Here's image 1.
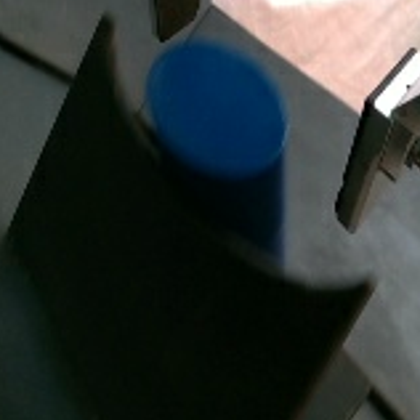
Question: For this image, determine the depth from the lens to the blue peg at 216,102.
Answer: Roughly 12.5 cm.

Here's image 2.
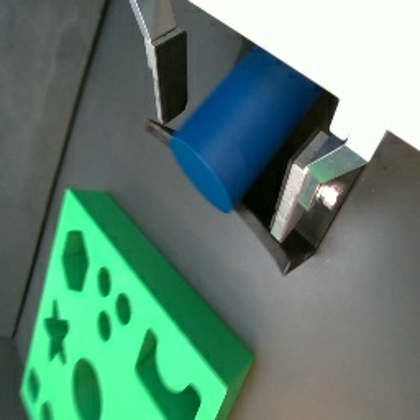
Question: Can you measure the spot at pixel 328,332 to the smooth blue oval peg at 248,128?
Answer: Roughly 12.7 cm.

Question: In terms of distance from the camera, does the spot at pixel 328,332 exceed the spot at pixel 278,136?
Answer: Yep.

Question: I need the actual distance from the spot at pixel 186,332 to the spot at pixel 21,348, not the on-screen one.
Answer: Roughly 40.8 cm.

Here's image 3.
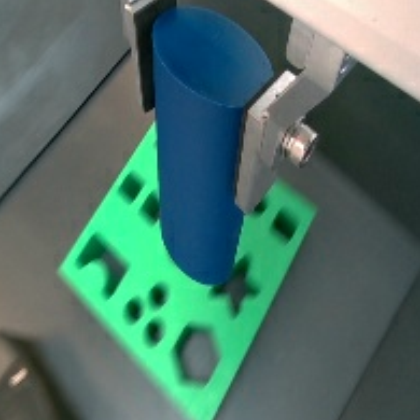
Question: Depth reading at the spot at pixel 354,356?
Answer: Roughly 41.4 cm.

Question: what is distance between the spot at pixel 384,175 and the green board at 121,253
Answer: Roughly 33.6 cm.

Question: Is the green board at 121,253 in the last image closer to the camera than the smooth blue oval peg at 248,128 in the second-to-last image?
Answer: Nope.

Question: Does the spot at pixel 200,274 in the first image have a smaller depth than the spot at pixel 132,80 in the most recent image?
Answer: Yep.

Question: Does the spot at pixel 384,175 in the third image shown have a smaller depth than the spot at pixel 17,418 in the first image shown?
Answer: Nope.

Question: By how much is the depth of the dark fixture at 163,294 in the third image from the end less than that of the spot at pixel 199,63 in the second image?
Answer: 12.6 cm.

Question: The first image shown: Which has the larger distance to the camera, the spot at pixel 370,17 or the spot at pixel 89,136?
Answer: The spot at pixel 370,17.

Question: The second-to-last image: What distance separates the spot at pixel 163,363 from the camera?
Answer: Roughly 20.3 cm.

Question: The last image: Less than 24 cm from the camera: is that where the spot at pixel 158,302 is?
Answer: Nope.

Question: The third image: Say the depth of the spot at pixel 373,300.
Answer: Roughly 43.1 cm.

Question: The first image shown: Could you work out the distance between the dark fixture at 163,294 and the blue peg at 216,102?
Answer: Roughly 4.5 cm.

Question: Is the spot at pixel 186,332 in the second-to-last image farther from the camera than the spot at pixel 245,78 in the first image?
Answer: Yep.

